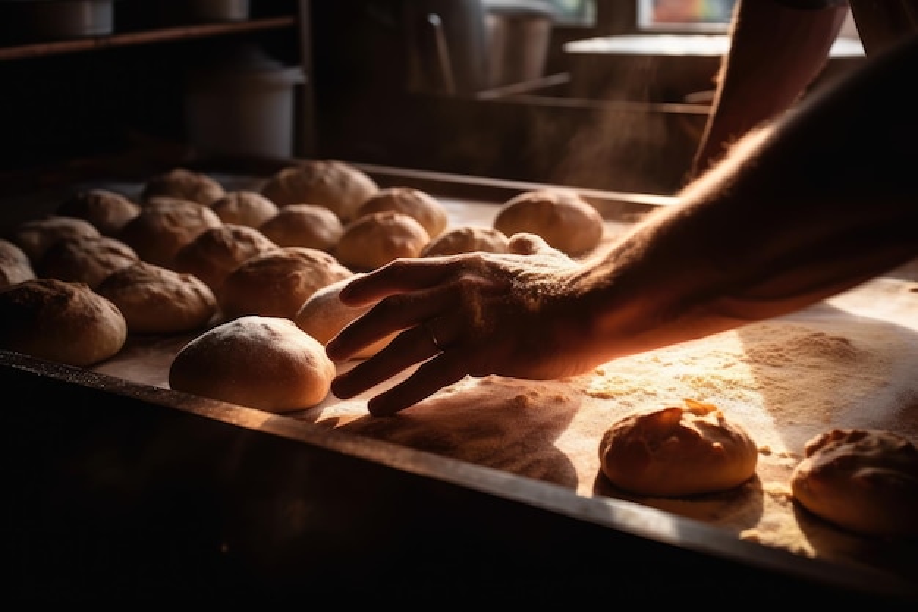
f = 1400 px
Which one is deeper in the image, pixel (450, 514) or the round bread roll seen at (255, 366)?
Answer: Between the round bread roll seen at (255, 366) and pixel (450, 514), the object deeper in the scene is the round bread roll seen at (255, 366).
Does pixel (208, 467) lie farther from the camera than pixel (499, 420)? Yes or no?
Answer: No
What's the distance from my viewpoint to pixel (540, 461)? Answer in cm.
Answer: The camera is separated from pixel (540, 461) by 88.1 cm.
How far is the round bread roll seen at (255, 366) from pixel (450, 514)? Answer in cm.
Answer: The segment joining the round bread roll seen at (255, 366) and pixel (450, 514) has a length of 25.8 cm.
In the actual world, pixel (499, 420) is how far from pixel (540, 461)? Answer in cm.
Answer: Straight-line distance, pixel (499, 420) to pixel (540, 461): 5.9 cm.
